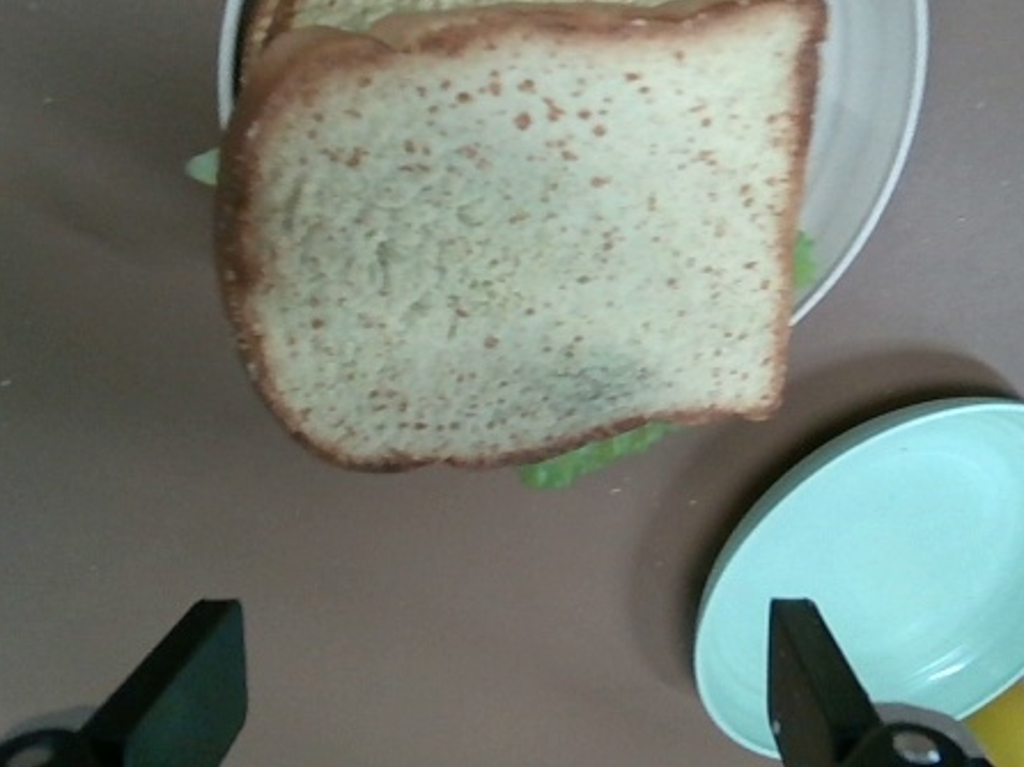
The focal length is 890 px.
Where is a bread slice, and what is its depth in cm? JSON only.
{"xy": [508, 223], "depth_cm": 19.9}
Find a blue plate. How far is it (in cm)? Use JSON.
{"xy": [949, 533], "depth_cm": 40.4}
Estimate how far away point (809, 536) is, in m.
0.379
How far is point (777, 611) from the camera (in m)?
0.143
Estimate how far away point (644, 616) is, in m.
0.380
